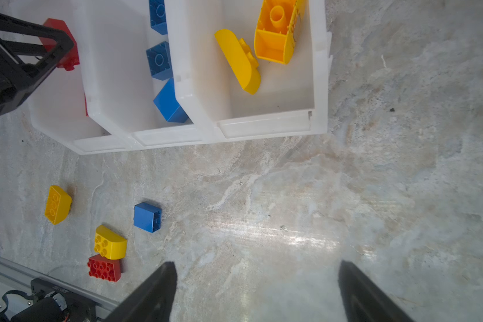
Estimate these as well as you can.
Camera's-eye view: which sideways move, right or left, would risk hitting the blue brick at column 168, row 106? left
Which way should the gripper drift, right or left, to steer clear of the red lego at column 104, row 268? right
Between saying the blue brick at column 168, row 106 is on the photo's right and saying it is on the photo's left, which is accurate, the second or the first? the second
If one arm comes in from the left edge of the photo and another from the right, which arm is farther from the red lego at column 104, row 268, right or left? right
Suppose the picture is drawn on a screen starting at its bottom row. Which shows up first, the blue lego at column 147, row 217 or the red lego at column 104, row 268? the red lego
Discarding the one that sits higher in the picture, which of the red lego at column 104, row 268 or the blue lego at column 147, row 217 is kept? the red lego
